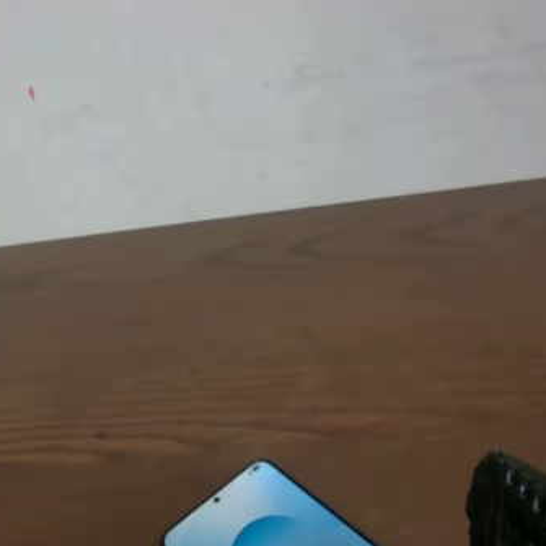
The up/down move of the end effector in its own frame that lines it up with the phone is 14.7 cm down.
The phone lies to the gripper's right.
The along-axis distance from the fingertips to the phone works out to 10.7 cm.
